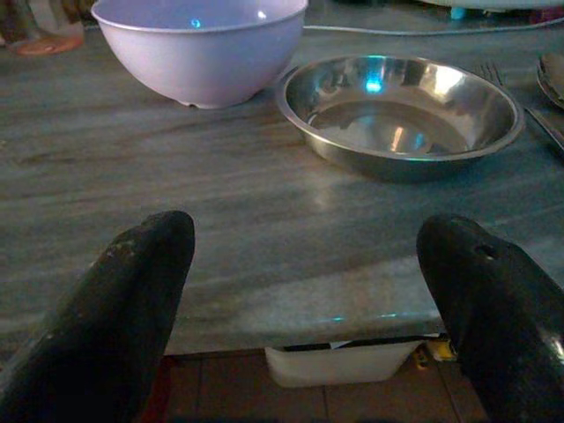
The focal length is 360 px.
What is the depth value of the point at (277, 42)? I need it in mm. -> 221 mm
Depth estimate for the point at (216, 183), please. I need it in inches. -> 7.6 in
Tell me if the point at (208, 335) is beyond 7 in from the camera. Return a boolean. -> false
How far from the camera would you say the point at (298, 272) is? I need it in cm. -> 15.0 cm
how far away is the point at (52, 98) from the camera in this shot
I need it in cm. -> 27.4 cm
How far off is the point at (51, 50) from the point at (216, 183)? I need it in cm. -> 28.5 cm
